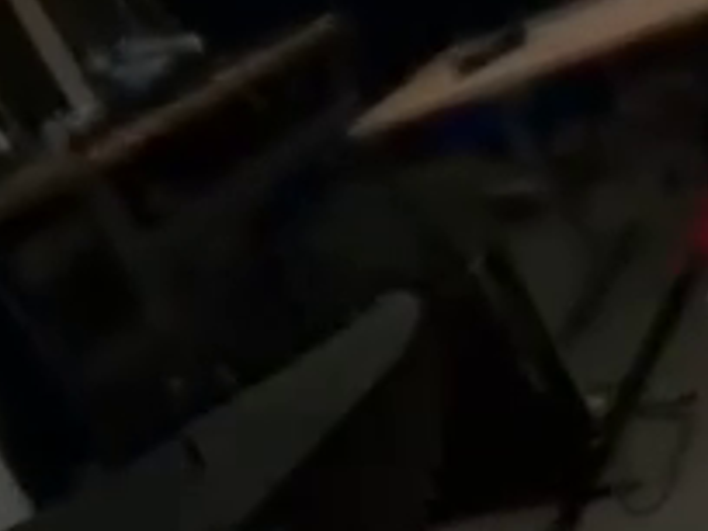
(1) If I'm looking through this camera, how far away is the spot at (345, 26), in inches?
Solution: Somewhere near 157.2 inches.
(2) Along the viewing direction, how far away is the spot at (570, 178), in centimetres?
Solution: Depth: 372.6 centimetres.
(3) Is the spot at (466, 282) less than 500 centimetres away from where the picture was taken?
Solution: yes
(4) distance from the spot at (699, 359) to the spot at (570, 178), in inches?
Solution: Straight line: 48.0 inches.
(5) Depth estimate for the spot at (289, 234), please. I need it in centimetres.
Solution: Close to 377.1 centimetres.
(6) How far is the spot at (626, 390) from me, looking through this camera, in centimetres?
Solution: The camera is 267.9 centimetres from the spot at (626, 390).
